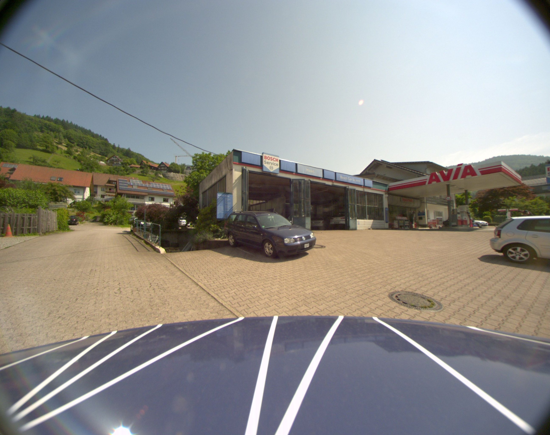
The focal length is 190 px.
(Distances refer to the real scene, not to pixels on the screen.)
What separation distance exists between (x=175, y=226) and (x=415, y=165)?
31152 mm

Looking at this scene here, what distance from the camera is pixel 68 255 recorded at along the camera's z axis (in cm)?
742

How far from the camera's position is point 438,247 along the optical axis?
8.92 metres

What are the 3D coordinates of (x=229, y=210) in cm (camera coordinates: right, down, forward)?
(-270, -53, 1110)

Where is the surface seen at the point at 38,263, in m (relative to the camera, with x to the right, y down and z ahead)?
(-7.73, 1.44, 6.29)

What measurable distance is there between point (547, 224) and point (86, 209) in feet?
206

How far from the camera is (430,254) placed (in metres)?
7.38

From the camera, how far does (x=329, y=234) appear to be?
42.4ft

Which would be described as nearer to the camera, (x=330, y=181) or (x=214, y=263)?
(x=214, y=263)

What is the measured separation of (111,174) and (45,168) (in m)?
28.9

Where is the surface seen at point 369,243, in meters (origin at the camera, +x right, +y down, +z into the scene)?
(4.67, 1.21, 9.68)

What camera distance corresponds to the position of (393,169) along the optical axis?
27.7 meters

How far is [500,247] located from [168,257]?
37.5 feet

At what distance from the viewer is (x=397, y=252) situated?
7732 millimetres

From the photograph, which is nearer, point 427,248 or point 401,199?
point 427,248

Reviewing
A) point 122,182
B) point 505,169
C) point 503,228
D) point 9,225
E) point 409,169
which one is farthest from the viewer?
point 122,182

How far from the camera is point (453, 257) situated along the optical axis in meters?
7.04

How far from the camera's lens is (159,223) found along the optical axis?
56.4 feet

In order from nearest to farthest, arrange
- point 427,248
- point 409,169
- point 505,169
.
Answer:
point 427,248 < point 505,169 < point 409,169

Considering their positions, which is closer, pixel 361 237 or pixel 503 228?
pixel 503 228

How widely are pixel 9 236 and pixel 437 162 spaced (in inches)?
1574

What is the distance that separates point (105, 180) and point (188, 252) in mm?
83451

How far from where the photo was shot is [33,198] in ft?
61.0
